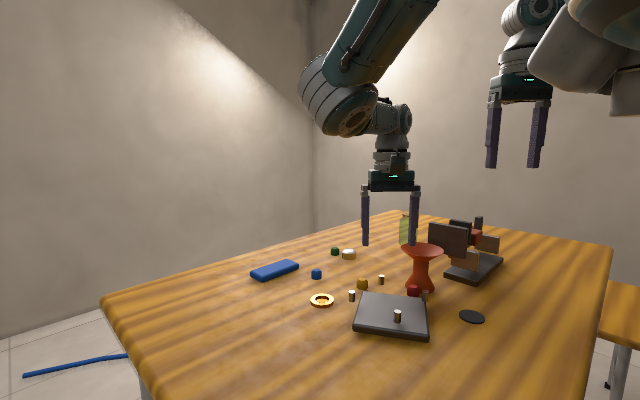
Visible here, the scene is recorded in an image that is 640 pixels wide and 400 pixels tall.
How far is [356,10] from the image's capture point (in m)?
0.293

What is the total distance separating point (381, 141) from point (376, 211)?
2358 mm

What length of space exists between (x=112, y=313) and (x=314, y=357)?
17.91 inches

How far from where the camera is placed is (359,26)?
0.295 m

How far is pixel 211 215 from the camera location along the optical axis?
8.680ft

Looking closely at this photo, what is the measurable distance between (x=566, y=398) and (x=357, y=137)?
263.2 cm

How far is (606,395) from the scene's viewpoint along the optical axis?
139.3 centimetres

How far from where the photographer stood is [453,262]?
0.805m

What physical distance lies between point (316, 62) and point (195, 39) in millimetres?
2474

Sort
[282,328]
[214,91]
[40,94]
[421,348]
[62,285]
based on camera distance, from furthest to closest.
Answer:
[214,91] > [62,285] > [40,94] > [282,328] > [421,348]

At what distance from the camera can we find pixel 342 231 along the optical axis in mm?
1231

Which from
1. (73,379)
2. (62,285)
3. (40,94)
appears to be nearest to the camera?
(73,379)

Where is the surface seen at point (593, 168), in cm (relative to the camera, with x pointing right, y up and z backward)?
(156.0, 18.0, -176.6)

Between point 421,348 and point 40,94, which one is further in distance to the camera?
point 40,94

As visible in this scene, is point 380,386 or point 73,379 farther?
point 73,379

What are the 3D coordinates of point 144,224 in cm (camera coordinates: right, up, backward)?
(-129.4, -18.1, -228.3)

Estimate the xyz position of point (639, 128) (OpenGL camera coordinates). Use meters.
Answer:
(1.668, 0.373, -1.616)

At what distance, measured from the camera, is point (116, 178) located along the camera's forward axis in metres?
2.121

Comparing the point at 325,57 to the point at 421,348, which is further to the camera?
the point at 421,348

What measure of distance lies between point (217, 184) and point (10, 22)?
150.7 cm

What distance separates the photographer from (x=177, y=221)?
245.0cm

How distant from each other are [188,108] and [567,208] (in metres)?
2.681

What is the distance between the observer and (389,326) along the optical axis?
0.572 meters
